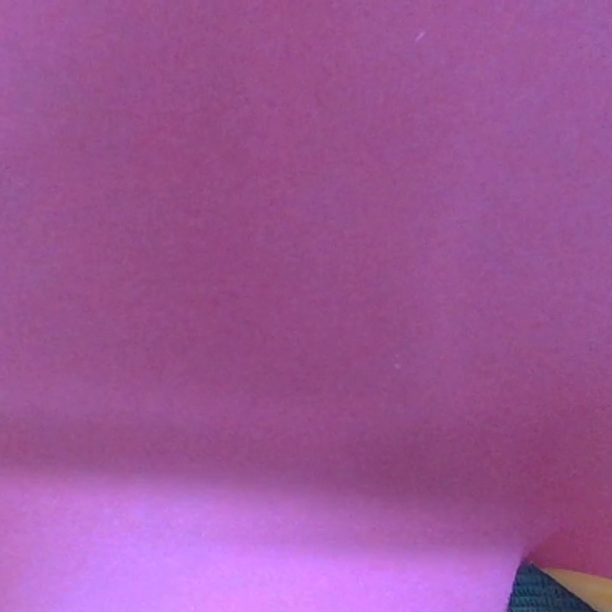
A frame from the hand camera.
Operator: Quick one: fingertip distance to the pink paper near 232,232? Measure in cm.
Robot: 5.7 cm
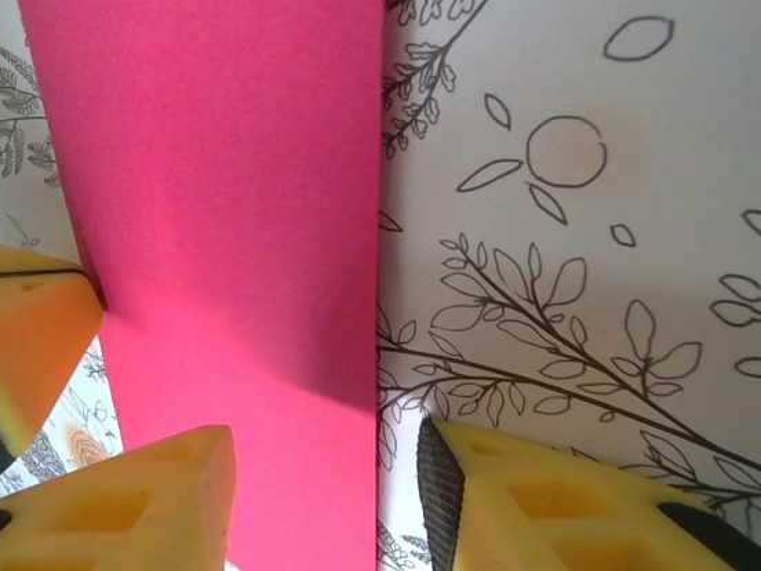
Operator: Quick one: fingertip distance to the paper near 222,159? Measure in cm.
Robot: 5.4 cm
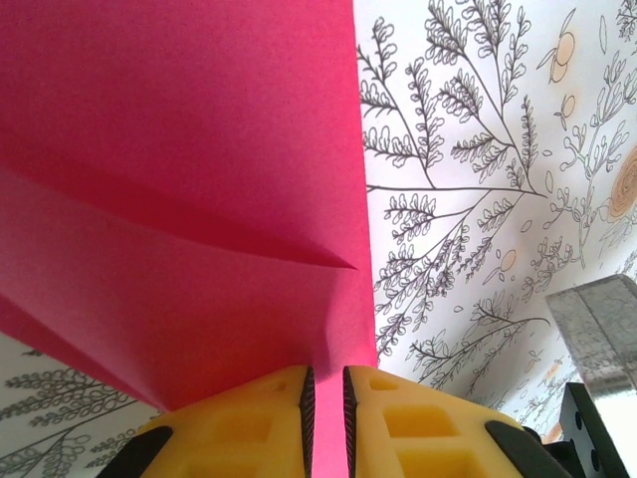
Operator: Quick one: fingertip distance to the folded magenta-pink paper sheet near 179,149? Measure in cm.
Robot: 6.3 cm
